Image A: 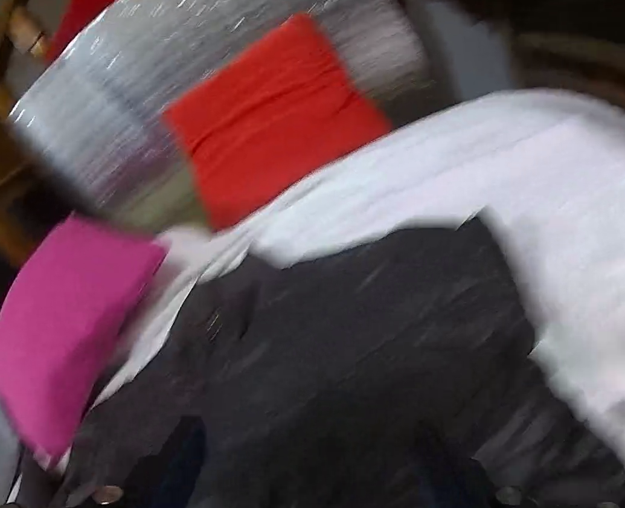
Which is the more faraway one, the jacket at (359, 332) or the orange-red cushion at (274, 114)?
the orange-red cushion
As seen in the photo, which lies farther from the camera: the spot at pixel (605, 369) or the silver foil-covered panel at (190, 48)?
the silver foil-covered panel at (190, 48)
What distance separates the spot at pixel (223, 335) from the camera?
about 35.4 cm
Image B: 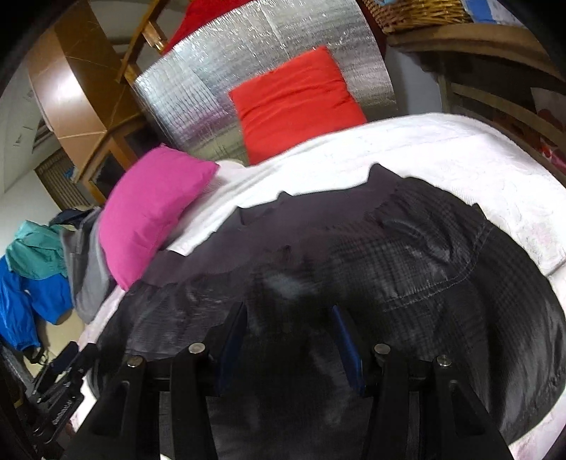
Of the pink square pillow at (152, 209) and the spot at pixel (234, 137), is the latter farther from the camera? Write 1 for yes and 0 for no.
1
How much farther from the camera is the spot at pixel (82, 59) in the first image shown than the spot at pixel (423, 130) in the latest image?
35.4 cm
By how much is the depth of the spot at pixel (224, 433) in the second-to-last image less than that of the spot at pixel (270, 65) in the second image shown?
35.3 cm
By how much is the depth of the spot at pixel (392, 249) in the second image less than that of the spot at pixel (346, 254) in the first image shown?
21.2 cm
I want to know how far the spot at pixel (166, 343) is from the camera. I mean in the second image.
about 15.8 cm
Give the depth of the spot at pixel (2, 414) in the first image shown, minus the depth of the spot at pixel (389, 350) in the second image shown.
39.5 cm
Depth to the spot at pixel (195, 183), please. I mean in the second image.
about 41.8 cm
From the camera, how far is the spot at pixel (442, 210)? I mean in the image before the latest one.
about 35.6 cm
